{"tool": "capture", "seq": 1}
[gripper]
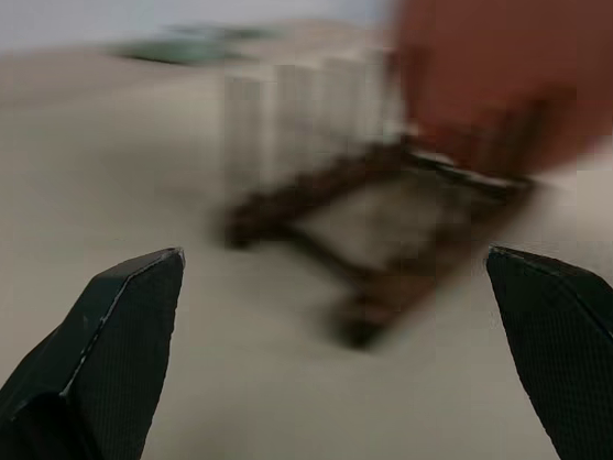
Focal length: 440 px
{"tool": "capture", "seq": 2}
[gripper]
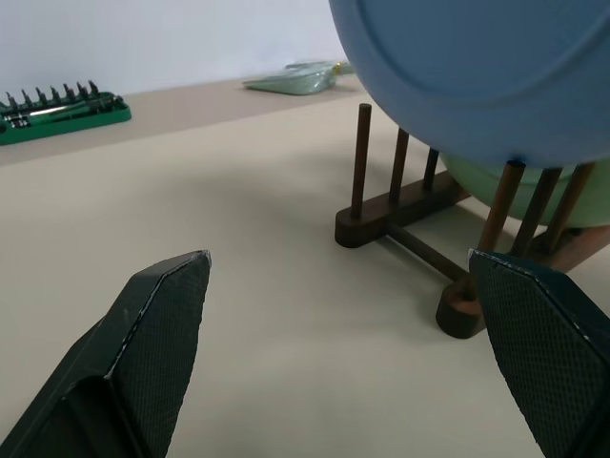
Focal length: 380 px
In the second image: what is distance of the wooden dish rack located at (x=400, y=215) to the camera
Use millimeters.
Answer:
It's 265 mm away.
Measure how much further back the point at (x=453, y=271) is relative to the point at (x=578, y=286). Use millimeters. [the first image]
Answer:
Roughly 153 mm.
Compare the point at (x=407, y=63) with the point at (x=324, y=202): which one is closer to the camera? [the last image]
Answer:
The point at (x=407, y=63) is nearer the lens.
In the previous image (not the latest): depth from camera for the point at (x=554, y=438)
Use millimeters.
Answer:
It's 77 mm away.
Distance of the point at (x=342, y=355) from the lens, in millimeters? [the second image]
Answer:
The point at (x=342, y=355) sits about 177 mm away.
